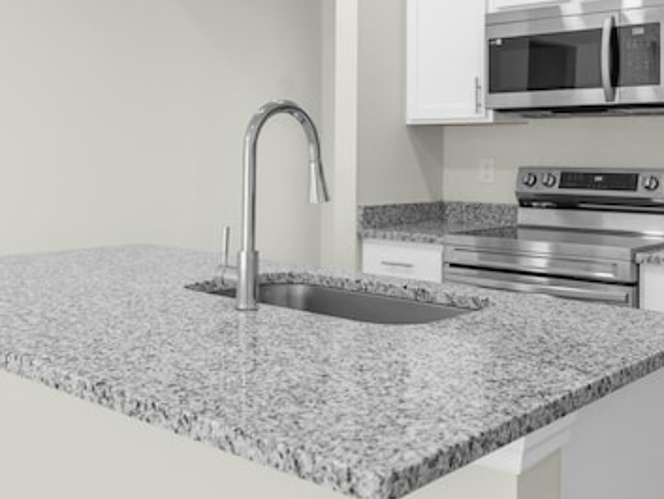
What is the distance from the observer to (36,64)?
13.9 ft

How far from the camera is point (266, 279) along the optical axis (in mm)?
2044

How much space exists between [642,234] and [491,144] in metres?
0.85

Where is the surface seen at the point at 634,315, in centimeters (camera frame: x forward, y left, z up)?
(155, -56, -12)

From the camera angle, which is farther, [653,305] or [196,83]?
[196,83]

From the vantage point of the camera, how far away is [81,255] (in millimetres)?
2406

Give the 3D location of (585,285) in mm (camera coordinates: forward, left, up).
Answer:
(2846, -856, -119)

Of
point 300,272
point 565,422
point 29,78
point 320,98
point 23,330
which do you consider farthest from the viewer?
point 320,98

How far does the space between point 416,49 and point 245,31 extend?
1.83 metres

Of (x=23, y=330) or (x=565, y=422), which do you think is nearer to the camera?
(x=565, y=422)

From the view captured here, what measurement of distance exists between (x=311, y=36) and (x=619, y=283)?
10.8ft

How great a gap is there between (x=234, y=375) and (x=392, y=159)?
272 centimetres

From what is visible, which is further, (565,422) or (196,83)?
(196,83)

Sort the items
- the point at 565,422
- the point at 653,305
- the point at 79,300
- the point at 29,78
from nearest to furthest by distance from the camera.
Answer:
the point at 565,422
the point at 79,300
the point at 653,305
the point at 29,78

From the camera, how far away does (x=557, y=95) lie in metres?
3.12

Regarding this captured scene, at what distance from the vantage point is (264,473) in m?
1.35

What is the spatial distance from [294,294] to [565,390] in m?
1.05

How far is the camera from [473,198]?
393 cm

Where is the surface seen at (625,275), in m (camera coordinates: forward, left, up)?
(2.76, -0.96, -0.08)

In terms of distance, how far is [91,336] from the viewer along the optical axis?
4.45 ft

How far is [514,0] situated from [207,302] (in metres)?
2.13

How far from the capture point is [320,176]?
160cm

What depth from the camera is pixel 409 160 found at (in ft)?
12.6
